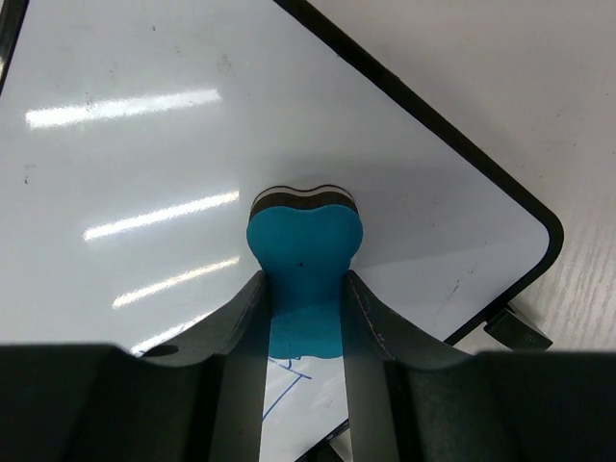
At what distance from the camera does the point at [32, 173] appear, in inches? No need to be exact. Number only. 5
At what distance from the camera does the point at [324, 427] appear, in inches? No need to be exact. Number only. 8
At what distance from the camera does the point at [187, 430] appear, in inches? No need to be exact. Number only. 2
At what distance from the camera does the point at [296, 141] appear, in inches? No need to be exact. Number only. 5
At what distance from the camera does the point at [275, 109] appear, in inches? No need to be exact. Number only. 5
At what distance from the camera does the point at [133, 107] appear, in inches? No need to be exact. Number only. 5
